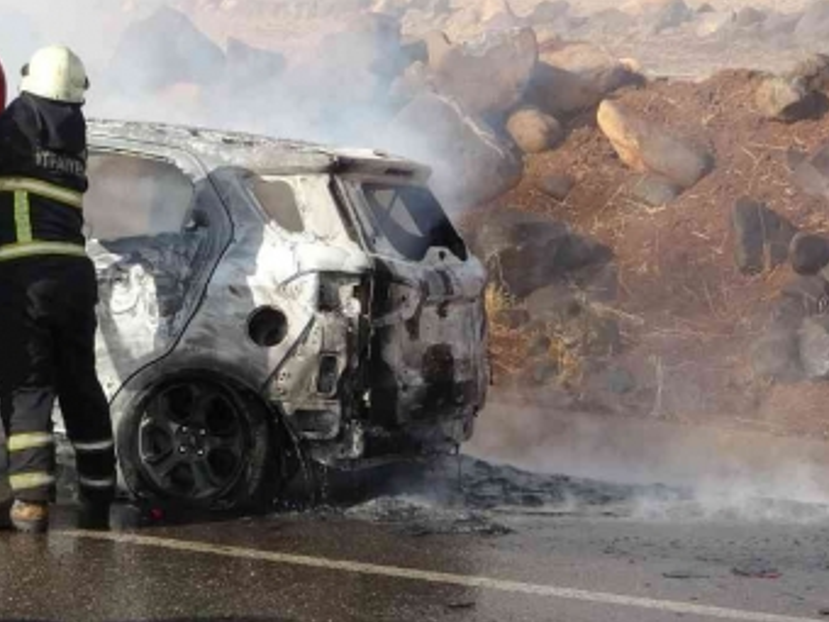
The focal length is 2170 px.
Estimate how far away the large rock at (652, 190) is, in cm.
1391.4
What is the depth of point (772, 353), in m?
12.27
